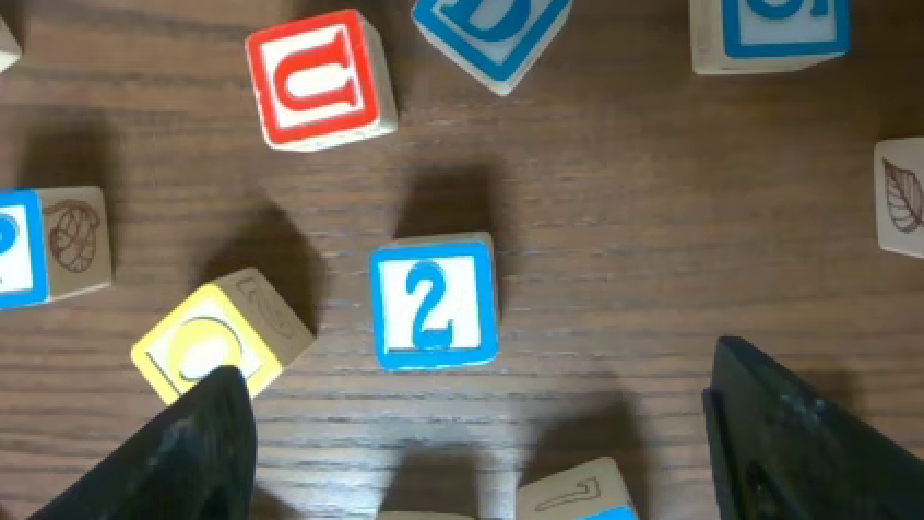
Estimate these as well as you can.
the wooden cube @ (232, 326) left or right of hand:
left
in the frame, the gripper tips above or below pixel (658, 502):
above
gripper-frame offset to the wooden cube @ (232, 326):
5.7 cm left, 4.1 cm down and 7.1 cm forward
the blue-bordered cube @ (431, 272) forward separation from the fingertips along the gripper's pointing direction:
7.5 cm
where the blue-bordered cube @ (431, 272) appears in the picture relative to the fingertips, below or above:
above
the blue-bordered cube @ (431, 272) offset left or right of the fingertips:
0.7 cm left
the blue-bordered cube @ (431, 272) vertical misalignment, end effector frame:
2.7 cm down
